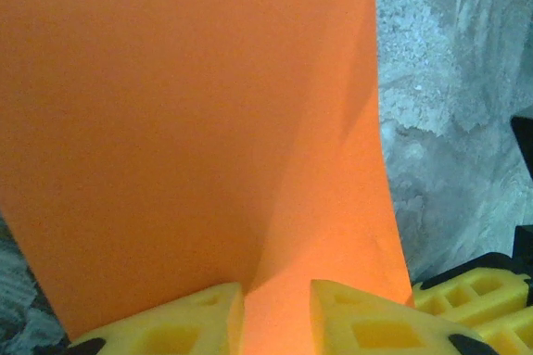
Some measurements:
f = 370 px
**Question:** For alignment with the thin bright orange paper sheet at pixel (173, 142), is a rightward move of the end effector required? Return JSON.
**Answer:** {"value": false}

